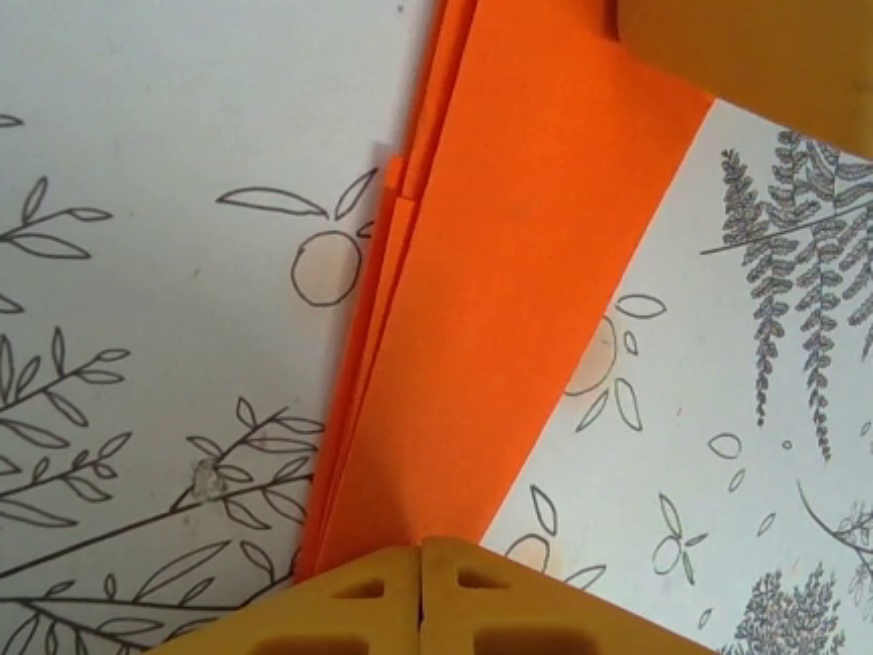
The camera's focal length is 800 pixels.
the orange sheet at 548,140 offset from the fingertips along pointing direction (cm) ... 2.6
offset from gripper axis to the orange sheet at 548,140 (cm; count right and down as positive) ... (+1.5, -4.6)
